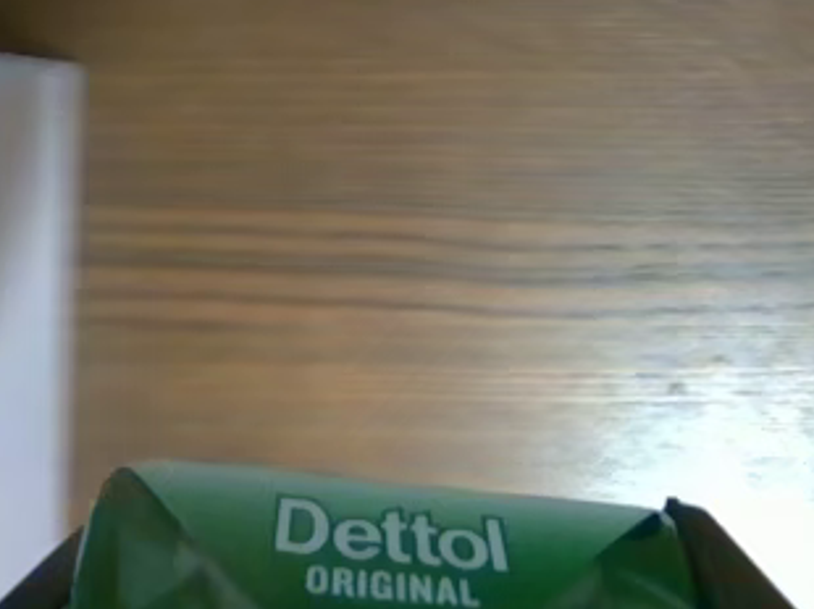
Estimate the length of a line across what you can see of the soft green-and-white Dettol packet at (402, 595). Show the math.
True size ≈ 5.3 cm
Endpoints: (74, 595), (694, 595)
Size in pixels = 694 − 74 = 620 px
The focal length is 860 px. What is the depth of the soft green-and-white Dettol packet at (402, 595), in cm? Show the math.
Distance from the camera = focal length × true size / size in pixels = 860 × 5.3 / 620 = 7.4 cm
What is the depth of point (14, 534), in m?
0.228
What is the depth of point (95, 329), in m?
0.254
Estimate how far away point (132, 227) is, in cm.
24.3
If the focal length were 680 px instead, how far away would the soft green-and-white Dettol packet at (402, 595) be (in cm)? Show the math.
Distance from the camera = focal length × true size / size in pixels = 680 × 5.3 / 620 = 5.8 cm
